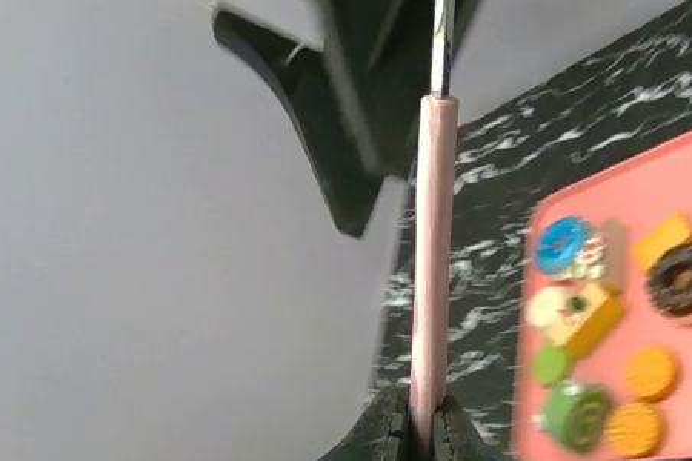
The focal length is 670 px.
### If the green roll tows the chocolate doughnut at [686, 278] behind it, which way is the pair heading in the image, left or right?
Left

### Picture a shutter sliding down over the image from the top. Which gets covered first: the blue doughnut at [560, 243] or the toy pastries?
The blue doughnut

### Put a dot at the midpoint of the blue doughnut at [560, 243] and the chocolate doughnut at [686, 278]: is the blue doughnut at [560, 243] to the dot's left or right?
Left

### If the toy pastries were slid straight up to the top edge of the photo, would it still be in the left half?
No

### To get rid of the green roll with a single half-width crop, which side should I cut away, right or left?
Right

